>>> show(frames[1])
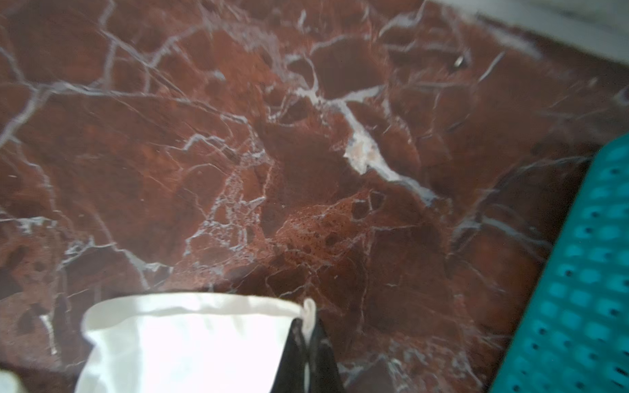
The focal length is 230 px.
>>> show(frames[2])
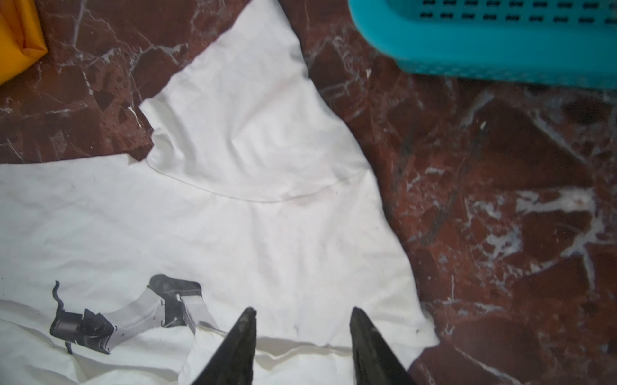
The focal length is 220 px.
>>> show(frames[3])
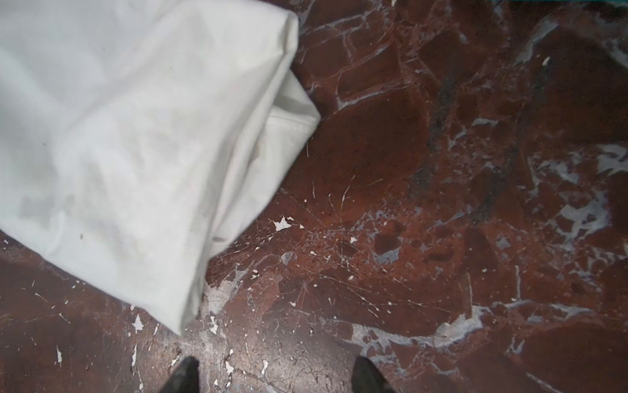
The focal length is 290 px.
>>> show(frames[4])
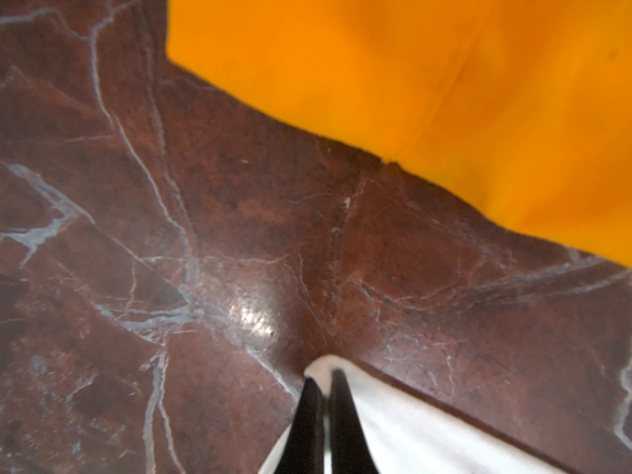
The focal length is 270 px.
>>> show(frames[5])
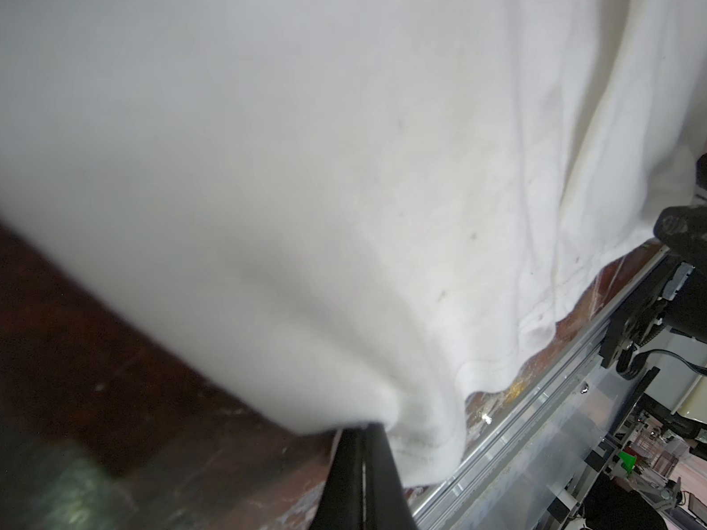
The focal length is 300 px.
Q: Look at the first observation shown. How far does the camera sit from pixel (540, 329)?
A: approx. 13.2 cm
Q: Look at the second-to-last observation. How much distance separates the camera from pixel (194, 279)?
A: approx. 9.3 cm
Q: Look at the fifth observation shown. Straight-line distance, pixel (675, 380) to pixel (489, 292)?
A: approx. 79.8 cm
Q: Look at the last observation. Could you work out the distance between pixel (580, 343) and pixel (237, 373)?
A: approx. 23.5 cm
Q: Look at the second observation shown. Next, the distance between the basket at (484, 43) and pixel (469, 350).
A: approx. 23.1 cm
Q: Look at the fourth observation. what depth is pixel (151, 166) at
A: approx. 8.6 cm
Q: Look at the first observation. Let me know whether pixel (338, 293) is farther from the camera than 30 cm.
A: no
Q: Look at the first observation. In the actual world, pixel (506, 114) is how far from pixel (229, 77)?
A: approx. 17.8 cm
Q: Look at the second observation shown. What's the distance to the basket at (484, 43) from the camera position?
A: approx. 8.6 cm
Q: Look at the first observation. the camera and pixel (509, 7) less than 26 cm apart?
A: yes
